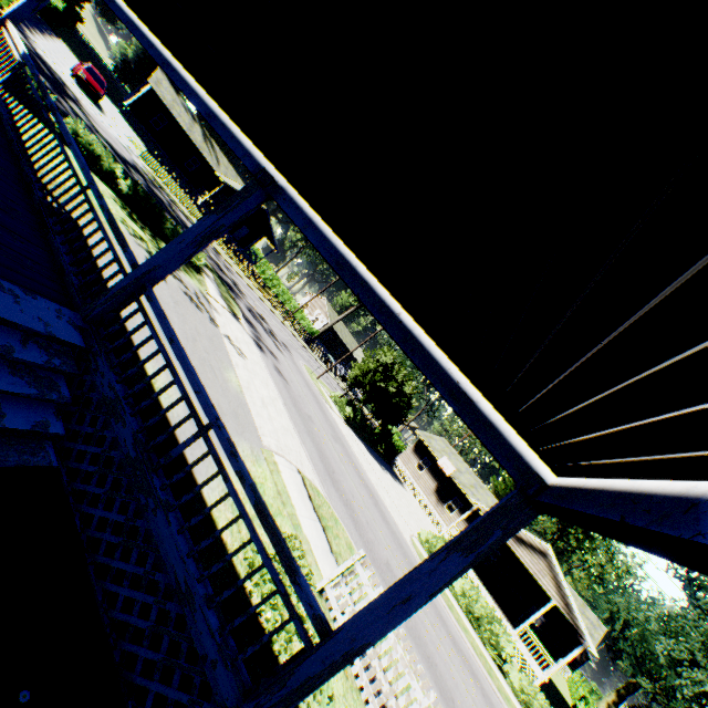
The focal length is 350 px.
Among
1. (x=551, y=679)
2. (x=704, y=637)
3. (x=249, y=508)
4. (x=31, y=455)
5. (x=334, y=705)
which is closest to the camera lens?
(x=31, y=455)

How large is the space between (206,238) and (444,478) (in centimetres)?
3612

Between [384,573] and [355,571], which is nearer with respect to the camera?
[355,571]

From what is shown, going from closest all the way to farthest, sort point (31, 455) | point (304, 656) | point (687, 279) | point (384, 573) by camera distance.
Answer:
point (687, 279) < point (304, 656) < point (31, 455) < point (384, 573)

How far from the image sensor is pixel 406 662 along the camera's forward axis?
20.9 ft

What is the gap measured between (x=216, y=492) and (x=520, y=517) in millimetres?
5723

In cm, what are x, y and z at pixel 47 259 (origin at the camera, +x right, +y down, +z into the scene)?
(-458, -141, 528)

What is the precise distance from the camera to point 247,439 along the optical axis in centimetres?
976

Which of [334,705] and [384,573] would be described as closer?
[334,705]

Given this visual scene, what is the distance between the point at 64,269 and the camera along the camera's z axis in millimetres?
5383

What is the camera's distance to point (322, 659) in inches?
118

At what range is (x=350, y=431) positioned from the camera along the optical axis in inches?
1112

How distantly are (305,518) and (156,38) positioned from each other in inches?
438

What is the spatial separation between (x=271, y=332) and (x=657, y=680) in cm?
7931

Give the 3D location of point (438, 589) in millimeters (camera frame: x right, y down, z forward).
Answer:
(710, 1971, 2969)

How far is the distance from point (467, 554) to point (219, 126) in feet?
22.3

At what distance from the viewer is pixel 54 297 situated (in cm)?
484

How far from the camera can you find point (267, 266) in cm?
5975

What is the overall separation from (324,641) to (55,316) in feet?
15.6

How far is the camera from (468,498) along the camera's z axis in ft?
112

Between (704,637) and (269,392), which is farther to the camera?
(704,637)

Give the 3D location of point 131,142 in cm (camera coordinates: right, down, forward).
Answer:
(-1900, -1806, 3017)

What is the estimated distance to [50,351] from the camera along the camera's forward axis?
4.24 m
